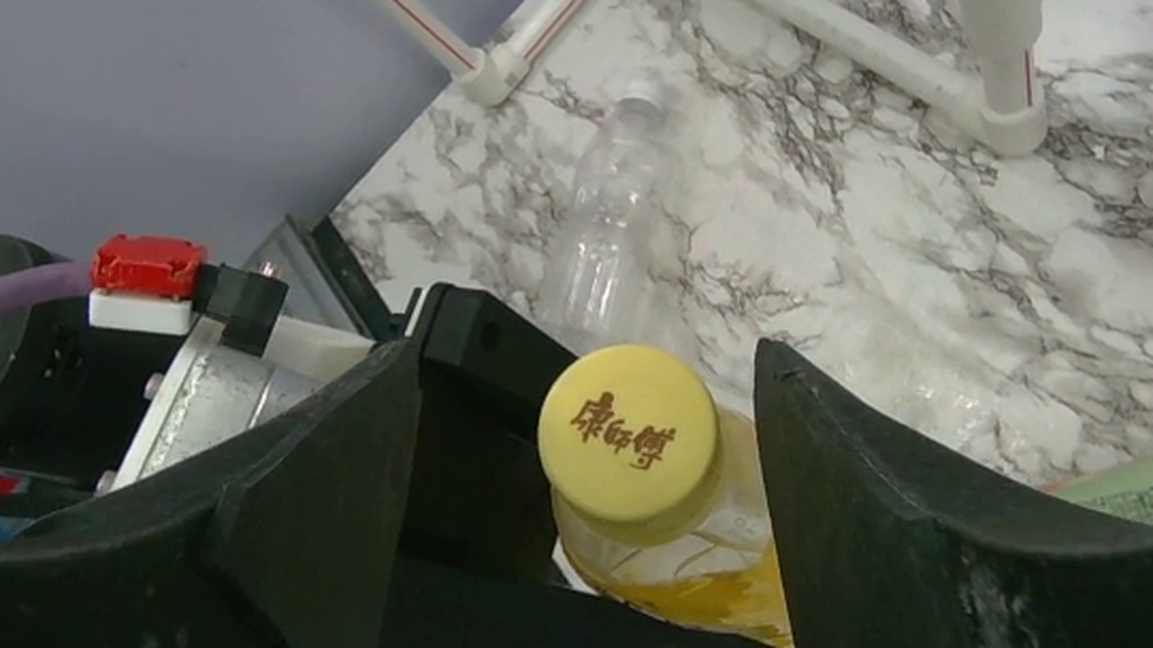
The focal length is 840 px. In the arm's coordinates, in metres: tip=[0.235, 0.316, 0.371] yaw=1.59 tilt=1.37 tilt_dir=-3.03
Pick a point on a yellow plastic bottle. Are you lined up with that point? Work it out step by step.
Yellow plastic bottle: at (655, 470)
Spot straight below the gripper: (918, 570)
Error right in the image: about 0.014 m (measured in the arm's xy plane; from this camera angle, the point appears left of the landing spot)
Error up in the image: about -0.021 m (measured in the arm's xy plane; from this camera angle, the point appears above the landing spot)
Image right, in the arm's axes = (cos(yaw), sin(yaw)) = (cos(1.59), sin(1.59)) = (-0.019, 1.000)
Image up, in the arm's axes = (-sin(yaw), cos(yaw)) = (-1.000, -0.019)
Move = error right * image right + error up * image up = 0.014 * (-0.019, 1.000) + (-0.021) * (-1.000, -0.019) = (0.021, 0.014) m
Goal = tip + move = (0.235, 0.316) + (0.021, 0.014) = (0.256, 0.330) m
Length of the move = sqrt(0.021^2 + 0.014^2) = 0.025 m
Lined up (within 0.02 m)? 0.025 >= 0.02, so no
